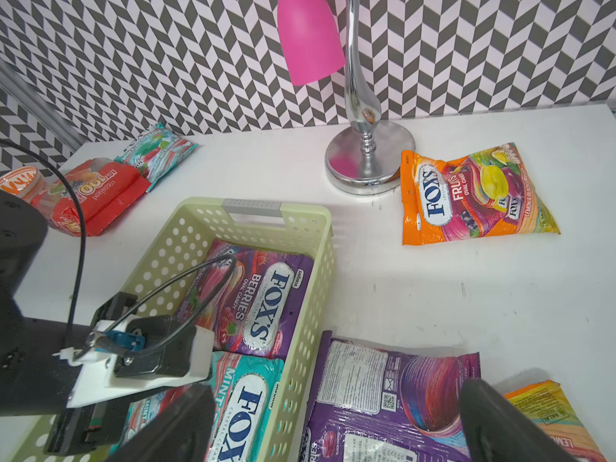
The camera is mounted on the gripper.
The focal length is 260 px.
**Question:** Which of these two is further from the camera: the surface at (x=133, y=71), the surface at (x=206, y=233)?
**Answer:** The surface at (x=133, y=71)

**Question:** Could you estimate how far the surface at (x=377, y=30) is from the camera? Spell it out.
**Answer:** Thirty-nine centimetres

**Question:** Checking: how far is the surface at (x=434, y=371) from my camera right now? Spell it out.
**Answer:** Twenty-three centimetres

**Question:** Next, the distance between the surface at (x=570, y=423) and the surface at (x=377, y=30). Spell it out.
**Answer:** Forty-eight centimetres

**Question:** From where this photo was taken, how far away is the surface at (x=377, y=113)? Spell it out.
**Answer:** Thirty-seven centimetres

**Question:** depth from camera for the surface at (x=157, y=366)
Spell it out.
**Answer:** Sixteen centimetres

